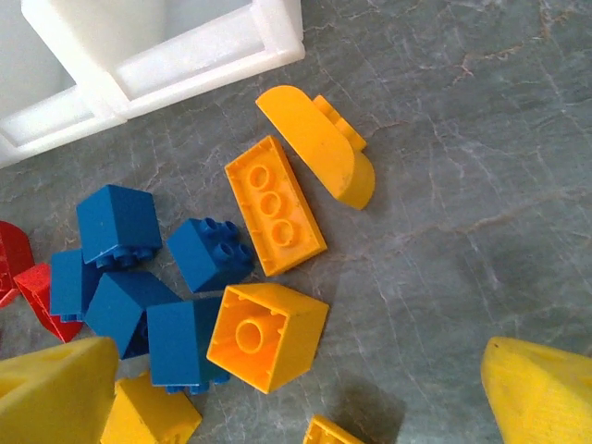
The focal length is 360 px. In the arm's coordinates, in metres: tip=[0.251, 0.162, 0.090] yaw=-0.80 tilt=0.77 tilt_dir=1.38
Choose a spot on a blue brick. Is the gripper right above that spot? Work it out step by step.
Blue brick: pixel (210, 256)
Going straight down, the gripper lands at: (384, 321)
Gap right in the picture ≈ -0.072 m
Gap up in the picture ≈ 0.029 m
Picture right, in the arm's axes = (cos(yaw), sin(yaw)) = (cos(-0.80), sin(-0.80)) = (0.697, -0.717)
Picture up, in the arm's axes = (-sin(yaw), cos(yaw)) = (0.717, 0.697)
Move = gap right · picture right + gap up · picture up = -0.072 · (0.697, -0.717) + 0.029 · (0.717, 0.697) = (-0.029, 0.072) m
New position = tip + move = (0.251, 0.162) + (-0.029, 0.072) = (0.222, 0.234) m
Distance to move = √((-0.029)² + 0.072²) = 0.078 m
Lined up (within 0.02 m)? 0.078 ≥ 0.02, so no
